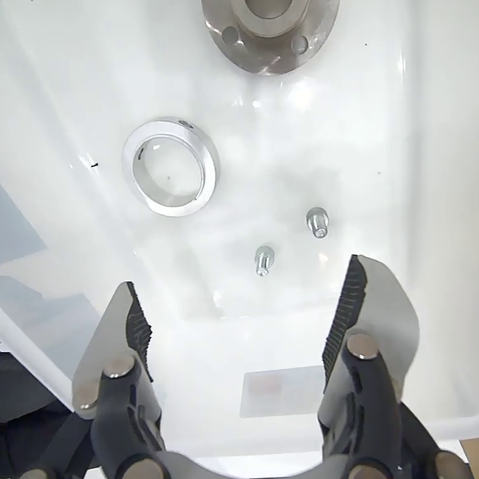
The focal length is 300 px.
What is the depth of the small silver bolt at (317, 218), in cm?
17.4
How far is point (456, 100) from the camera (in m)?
0.136
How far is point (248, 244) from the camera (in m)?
0.194
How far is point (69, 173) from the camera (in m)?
0.174
